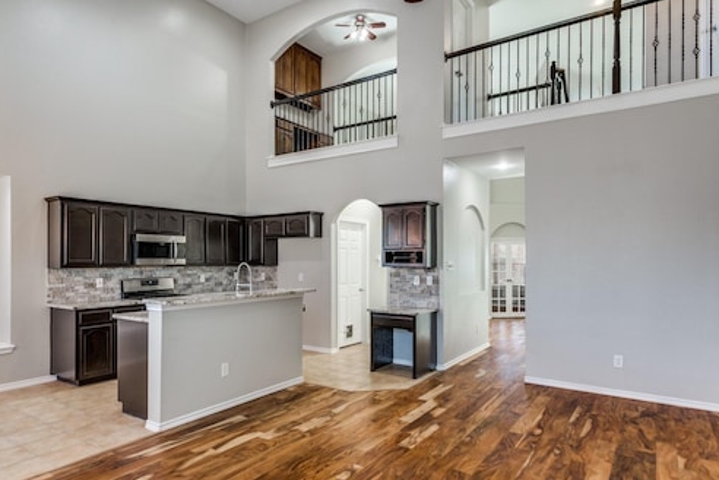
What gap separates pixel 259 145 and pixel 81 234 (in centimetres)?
346

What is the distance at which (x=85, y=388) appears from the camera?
4887 mm

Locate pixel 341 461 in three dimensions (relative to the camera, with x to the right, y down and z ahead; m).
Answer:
(-0.14, 1.59, 3.22)

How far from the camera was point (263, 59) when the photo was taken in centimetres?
797

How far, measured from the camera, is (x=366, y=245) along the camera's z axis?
26.3 feet

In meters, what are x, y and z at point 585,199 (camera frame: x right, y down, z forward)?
(2.44, -0.43, 5.12)

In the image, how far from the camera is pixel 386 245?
6.21 metres

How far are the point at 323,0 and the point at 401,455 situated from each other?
6.76 metres

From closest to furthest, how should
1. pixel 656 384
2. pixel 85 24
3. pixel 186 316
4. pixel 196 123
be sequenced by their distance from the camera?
pixel 186 316, pixel 656 384, pixel 85 24, pixel 196 123

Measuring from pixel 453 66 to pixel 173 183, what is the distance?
4.41 m

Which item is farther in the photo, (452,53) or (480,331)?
(480,331)

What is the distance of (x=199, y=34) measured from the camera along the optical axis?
7.27 meters

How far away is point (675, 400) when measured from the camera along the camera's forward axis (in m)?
4.62

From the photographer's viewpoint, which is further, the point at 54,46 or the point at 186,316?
the point at 54,46

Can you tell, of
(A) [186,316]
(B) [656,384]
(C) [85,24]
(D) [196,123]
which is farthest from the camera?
(D) [196,123]

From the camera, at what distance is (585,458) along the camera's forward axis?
133 inches

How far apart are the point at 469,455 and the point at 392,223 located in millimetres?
3358

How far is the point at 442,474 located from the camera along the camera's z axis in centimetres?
308

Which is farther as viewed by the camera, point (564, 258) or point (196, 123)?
point (196, 123)

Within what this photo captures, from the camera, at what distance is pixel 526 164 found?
215 inches

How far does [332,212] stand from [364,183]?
2.30 feet

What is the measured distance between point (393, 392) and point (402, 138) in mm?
3387

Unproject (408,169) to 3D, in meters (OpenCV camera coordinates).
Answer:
(0.66, -0.96, 6.33)
